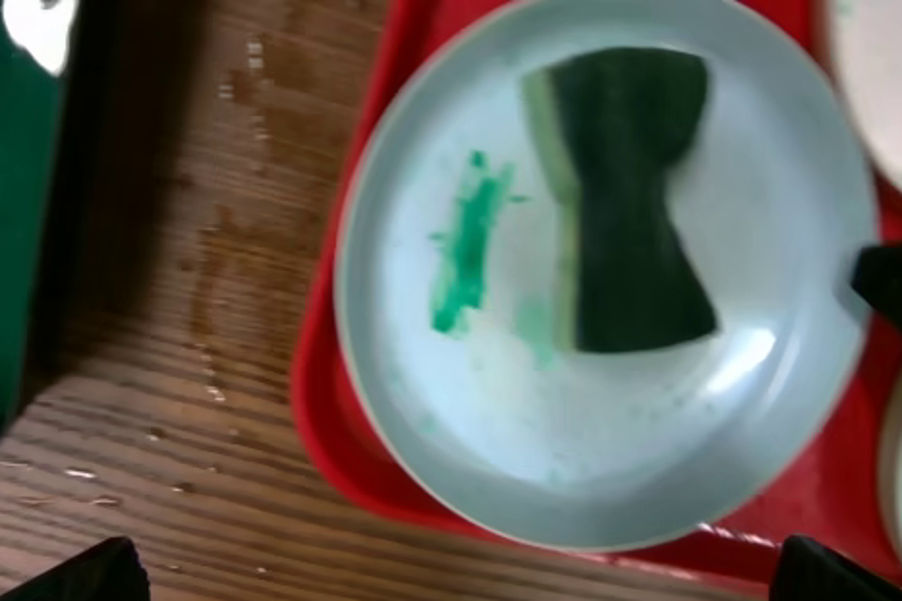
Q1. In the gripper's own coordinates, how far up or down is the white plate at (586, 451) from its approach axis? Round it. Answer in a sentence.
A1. The up/down offset of the white plate at (586, 451) from the tool axis, in the gripper frame, is 0.06 metres down.

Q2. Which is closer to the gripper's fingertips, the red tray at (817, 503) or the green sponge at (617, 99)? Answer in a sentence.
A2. If you compare the red tray and the green sponge, the one nearest the gripper jaws is the green sponge.

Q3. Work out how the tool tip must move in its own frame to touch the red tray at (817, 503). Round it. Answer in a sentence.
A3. Measured from the fingertips in gripper coordinates, the red tray at (817, 503) lies 0.15 metres right, 0.10 metres down and 0.13 metres forward.

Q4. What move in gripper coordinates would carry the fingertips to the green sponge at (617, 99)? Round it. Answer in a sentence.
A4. The TCP reaches the green sponge at (617, 99) after a tool-frame translation of 0.04 metres right, 0.06 metres up and 0.12 metres forward.

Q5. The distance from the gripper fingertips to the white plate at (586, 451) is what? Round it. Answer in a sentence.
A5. Measured at the fingertips, my distance to the white plate at (586, 451) is 0.14 metres.

